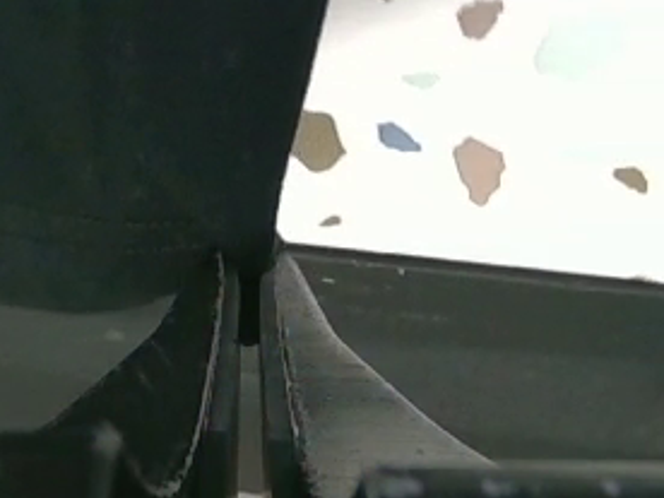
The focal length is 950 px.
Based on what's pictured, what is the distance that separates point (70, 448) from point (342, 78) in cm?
19.4

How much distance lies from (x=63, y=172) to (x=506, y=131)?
0.347ft

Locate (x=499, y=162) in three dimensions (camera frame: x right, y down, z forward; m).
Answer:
(0.040, -0.021, 0.233)

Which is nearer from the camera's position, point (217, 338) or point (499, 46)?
point (217, 338)

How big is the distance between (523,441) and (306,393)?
0.221m

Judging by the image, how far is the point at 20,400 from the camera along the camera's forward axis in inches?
12.52

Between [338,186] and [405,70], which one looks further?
[338,186]

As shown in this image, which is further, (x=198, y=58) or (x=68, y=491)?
(x=198, y=58)

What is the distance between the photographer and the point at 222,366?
0.333ft

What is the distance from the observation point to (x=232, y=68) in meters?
0.205

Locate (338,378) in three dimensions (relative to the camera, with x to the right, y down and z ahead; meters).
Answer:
(0.000, 0.013, 0.098)

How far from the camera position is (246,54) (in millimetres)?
203

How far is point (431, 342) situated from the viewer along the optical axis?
0.277 metres

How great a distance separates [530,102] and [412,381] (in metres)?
0.102

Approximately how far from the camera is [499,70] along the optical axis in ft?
0.708

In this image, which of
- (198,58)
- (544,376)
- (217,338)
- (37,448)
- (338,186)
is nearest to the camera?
(37,448)

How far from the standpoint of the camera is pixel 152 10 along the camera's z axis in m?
0.202

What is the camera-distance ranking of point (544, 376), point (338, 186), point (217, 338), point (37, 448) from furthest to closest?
point (544, 376), point (338, 186), point (217, 338), point (37, 448)

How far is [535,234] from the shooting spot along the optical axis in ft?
0.807

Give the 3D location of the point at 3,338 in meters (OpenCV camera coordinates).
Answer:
(-0.105, 0.028, 0.297)

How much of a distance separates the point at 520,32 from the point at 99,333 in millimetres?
157

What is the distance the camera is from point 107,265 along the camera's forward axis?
0.221 metres

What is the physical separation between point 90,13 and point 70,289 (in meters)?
0.065
